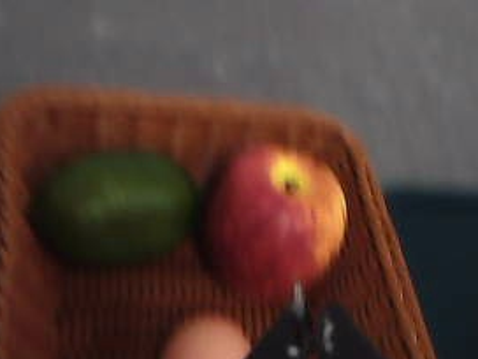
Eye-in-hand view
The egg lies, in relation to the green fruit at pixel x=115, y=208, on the right side of it in the image.
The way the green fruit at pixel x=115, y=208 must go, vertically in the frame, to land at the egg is down.
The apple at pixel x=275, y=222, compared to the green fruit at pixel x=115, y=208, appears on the right side in the image.
